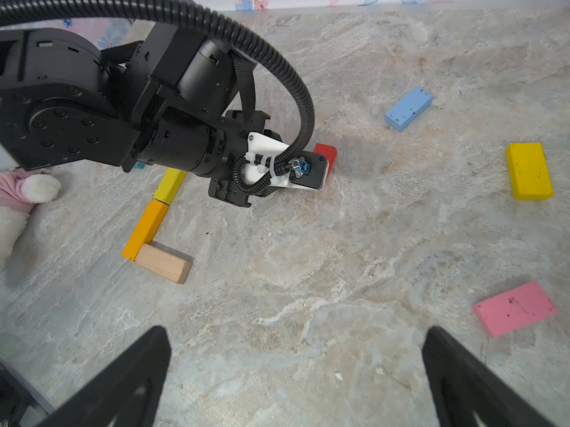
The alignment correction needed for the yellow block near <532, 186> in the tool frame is 254 mm right and 44 mm down.
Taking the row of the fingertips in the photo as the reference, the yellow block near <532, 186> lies above it.
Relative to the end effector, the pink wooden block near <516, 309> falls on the right.
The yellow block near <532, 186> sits 297 mm from the camera.
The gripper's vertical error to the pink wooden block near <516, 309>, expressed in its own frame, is 126 mm down.
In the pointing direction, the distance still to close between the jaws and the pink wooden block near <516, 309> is 122 mm.
